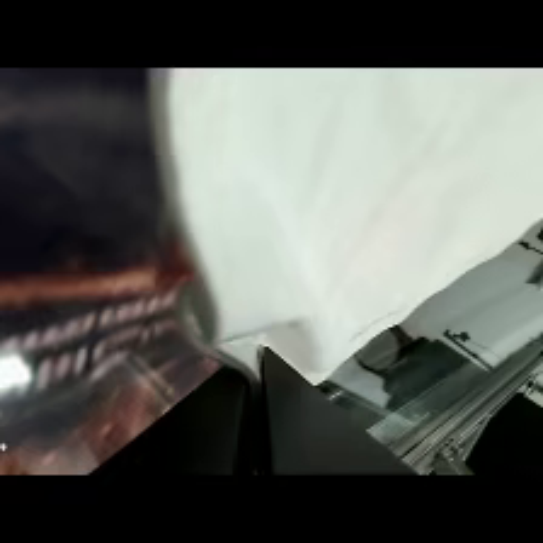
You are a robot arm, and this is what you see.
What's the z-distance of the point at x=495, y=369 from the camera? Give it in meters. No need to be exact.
0.56 m

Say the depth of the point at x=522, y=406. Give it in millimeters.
641 mm

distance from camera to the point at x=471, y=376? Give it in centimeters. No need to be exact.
50 cm

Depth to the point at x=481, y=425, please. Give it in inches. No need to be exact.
24 in

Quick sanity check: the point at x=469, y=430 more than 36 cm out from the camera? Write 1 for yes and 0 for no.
1

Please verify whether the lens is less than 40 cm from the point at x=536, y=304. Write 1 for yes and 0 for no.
0

